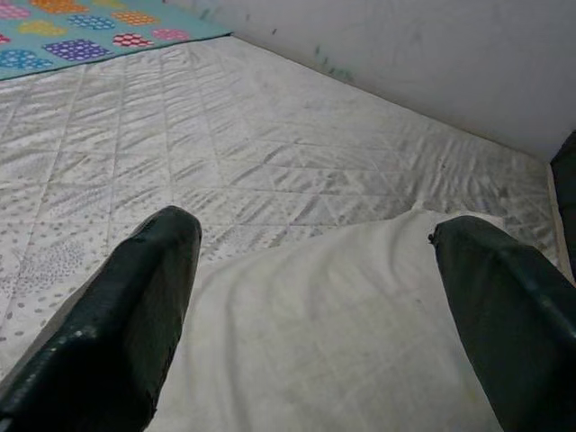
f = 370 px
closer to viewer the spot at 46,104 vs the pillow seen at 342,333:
the pillow seen at 342,333
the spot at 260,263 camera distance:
38.3 centimetres
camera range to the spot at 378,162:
89.8 centimetres
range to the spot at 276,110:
99.3 centimetres
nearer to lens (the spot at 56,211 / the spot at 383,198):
the spot at 56,211
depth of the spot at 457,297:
9.1 centimetres
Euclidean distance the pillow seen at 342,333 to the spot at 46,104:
80.1 centimetres
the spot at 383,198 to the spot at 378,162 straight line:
14.7 centimetres
